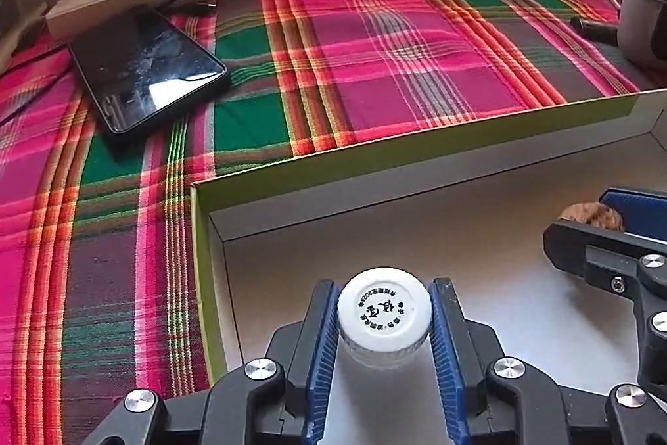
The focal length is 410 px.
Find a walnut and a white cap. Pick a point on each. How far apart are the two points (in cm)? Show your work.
Walnut: pixel (599, 215), depth ≈ 13.8 cm
White cap: pixel (384, 307), depth ≈ 10.9 cm
Offset across the image ≈ 8.5 cm
Depth offset = 13.8 - 10.9 = 2.9 cm
Total distance = √(offset across the image² + depth offset²) = √(8.5² + 2.9²) = 9.0 cm
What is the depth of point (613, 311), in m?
0.136
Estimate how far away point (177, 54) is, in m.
0.214
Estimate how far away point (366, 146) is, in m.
0.137
